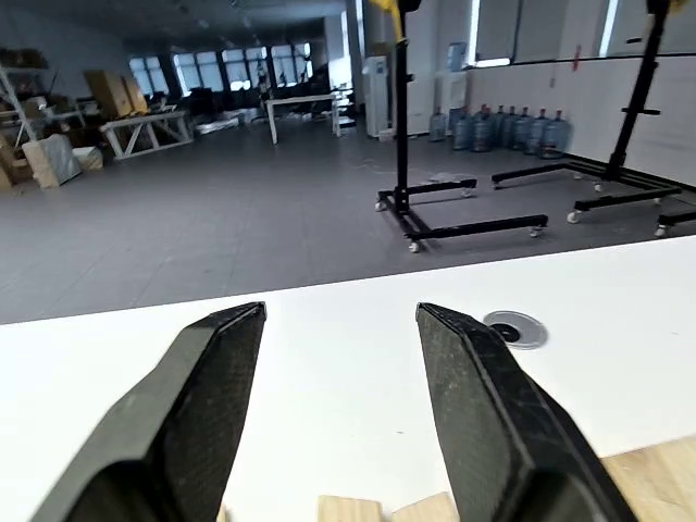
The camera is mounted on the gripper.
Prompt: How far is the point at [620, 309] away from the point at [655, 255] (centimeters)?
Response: Around 15.5 cm.

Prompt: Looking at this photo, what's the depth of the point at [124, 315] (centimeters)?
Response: Its depth is about 39.4 cm.

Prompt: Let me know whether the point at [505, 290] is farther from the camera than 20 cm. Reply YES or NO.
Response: YES

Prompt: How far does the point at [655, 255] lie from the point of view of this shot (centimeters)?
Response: The point at [655, 255] sits about 42.4 cm away.

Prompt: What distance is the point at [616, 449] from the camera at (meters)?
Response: It's roughly 0.221 m from the lens.

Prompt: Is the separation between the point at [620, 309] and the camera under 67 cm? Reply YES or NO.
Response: YES

